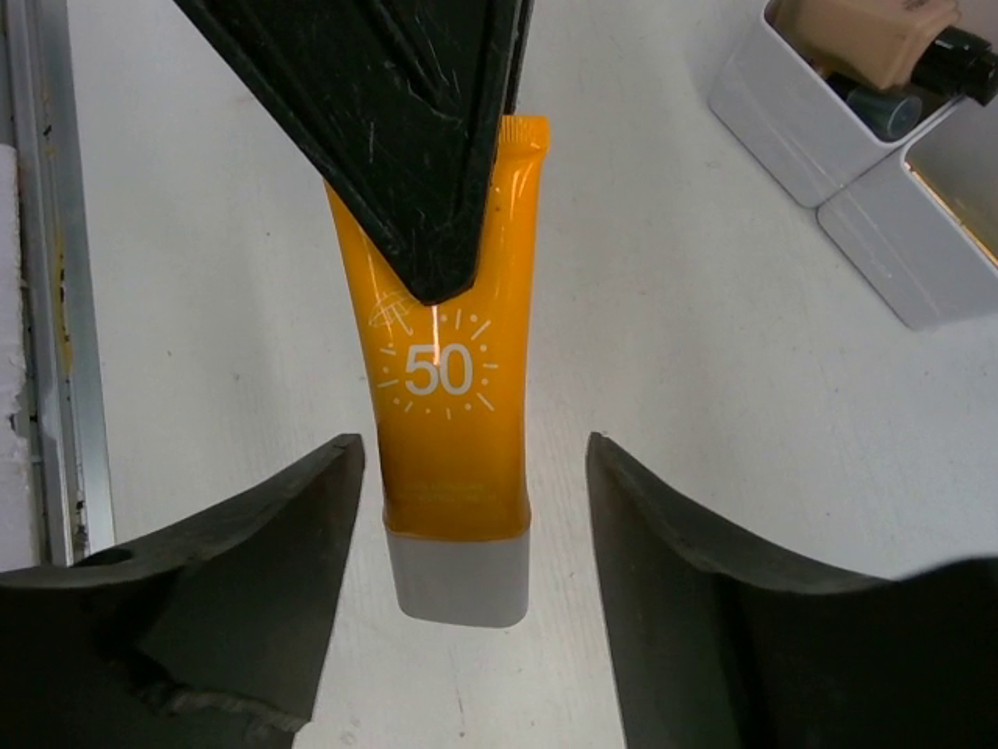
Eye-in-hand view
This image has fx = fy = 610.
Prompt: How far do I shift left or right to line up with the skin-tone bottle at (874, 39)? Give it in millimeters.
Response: 170 mm to the right.

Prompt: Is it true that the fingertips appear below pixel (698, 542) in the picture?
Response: No.

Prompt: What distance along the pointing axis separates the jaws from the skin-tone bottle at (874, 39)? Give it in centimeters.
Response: ~20.5 cm.

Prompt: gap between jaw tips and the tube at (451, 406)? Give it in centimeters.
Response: ~2.8 cm.

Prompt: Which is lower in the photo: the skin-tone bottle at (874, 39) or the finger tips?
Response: The finger tips.

